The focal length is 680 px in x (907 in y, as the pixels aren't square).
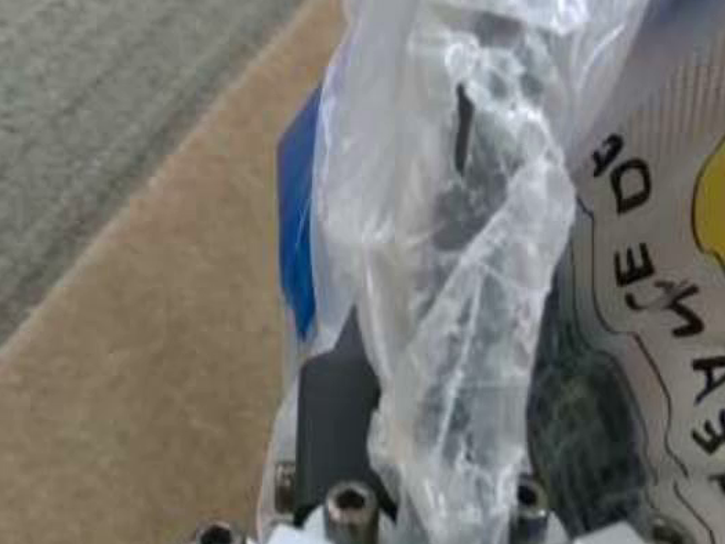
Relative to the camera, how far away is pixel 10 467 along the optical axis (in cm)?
36.5

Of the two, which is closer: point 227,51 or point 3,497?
point 3,497

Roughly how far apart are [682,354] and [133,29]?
0.468m

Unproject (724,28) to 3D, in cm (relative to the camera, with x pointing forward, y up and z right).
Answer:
(19.9, 5.1, 10.2)

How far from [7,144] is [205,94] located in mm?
150

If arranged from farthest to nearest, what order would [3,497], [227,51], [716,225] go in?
1. [227,51]
2. [3,497]
3. [716,225]

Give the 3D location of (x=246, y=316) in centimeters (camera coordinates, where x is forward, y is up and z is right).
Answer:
(45.4, -2.3, -7.9)

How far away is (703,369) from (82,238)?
378 millimetres

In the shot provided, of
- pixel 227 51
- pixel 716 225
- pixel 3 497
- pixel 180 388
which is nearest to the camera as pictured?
pixel 716 225

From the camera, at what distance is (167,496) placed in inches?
15.04

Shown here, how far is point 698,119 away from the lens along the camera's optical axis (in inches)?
8.48

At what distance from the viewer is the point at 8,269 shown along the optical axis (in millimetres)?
427

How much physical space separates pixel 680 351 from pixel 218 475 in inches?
10.21

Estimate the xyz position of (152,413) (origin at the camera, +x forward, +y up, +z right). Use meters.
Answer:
(0.403, -0.065, -0.129)

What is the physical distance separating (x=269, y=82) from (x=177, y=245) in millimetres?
151

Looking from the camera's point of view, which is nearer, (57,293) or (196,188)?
(57,293)

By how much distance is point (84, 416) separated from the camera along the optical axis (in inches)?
15.39

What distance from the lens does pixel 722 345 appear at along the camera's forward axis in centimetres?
24.0

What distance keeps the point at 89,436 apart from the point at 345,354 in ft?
0.996

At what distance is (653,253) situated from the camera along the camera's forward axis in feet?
0.792

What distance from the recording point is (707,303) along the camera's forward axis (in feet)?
0.785

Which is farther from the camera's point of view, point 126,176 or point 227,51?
point 227,51

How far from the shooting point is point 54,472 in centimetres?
37.0
